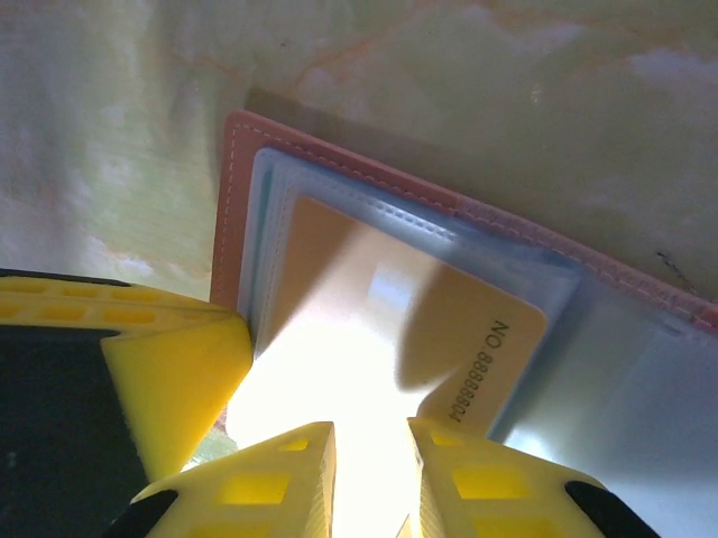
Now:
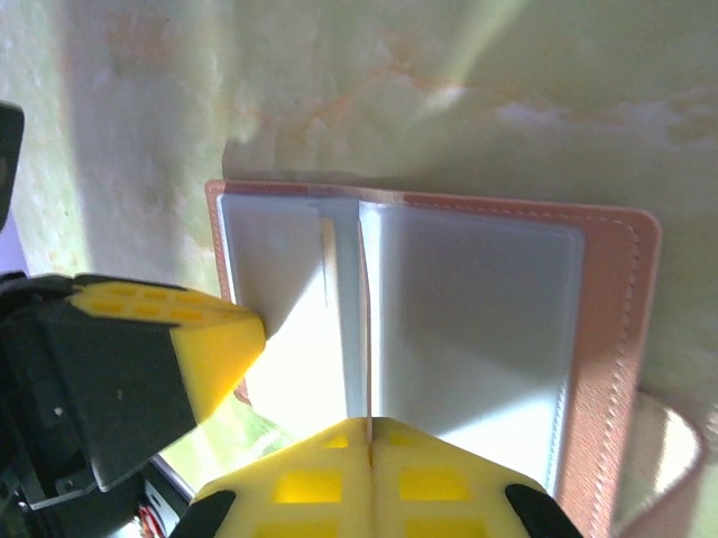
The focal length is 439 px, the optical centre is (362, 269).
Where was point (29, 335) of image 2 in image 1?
out of view
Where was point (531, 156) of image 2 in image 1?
[680, 126]
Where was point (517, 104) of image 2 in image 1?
[669, 50]
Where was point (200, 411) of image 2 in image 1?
moved
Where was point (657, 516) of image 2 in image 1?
out of view
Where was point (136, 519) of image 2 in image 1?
out of view
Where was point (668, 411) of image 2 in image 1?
out of view
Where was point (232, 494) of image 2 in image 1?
on the gripper
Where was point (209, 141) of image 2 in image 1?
[129, 103]
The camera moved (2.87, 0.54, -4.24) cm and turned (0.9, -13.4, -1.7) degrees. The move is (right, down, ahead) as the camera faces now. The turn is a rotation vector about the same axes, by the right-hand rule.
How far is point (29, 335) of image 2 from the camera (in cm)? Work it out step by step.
Match in image 1: out of view, so can't triangulate
Depth by eye ≈ 12.4 cm
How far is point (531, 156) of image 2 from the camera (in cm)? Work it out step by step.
Match in image 1: (680, 126)
Lens distortion: small
Corrected for the turn = (680, 126) rotated by (-0.9, 13.4, 1.7) degrees = (876, 113)
Parallax in x = 876 - 531 = 345 px
Pixels from centre = 876 - 362 = 514 px
Depth = (focal length × move right - pixels from centre × move ahead) / parallax = (439 × 2.87 - 514 × (-4.24)) / 345 = (1259.93 - (-2179.36)) / 345 = 3439.29 / 345 = 10.0 cm
